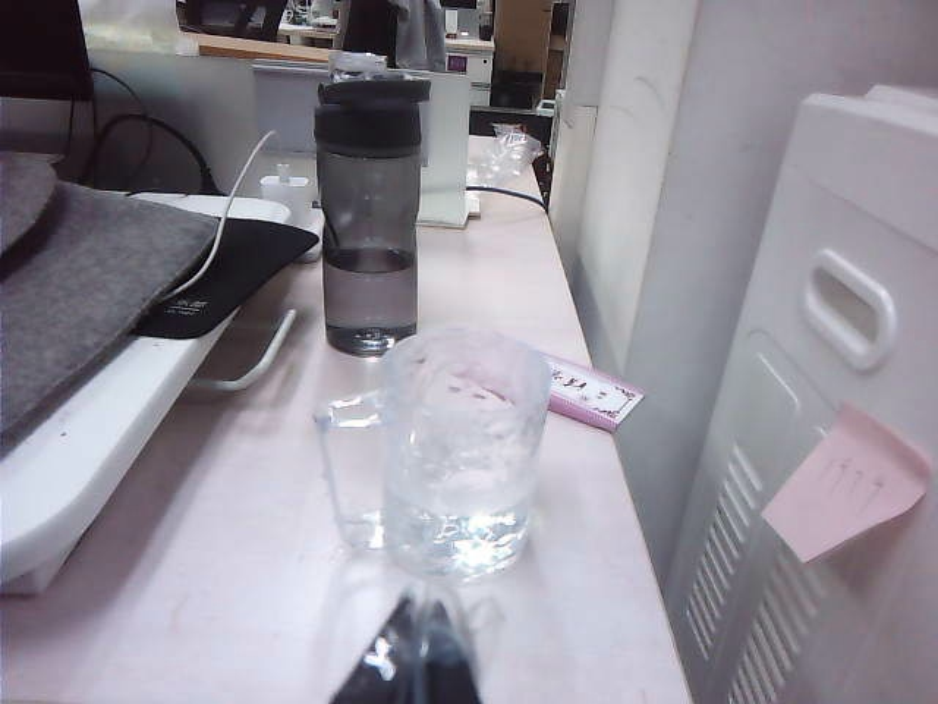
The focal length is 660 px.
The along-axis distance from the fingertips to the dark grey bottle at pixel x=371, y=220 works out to 0.378 meters.
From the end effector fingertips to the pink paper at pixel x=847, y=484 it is 0.292 meters.
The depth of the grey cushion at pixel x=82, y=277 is 0.405 meters.
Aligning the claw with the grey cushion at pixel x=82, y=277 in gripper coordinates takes 0.235 meters left and 0.077 meters down.
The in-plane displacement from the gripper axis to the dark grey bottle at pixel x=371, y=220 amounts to 0.070 meters left and 0.062 meters down.
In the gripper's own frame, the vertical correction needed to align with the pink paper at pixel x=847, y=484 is 0.131 meters down.
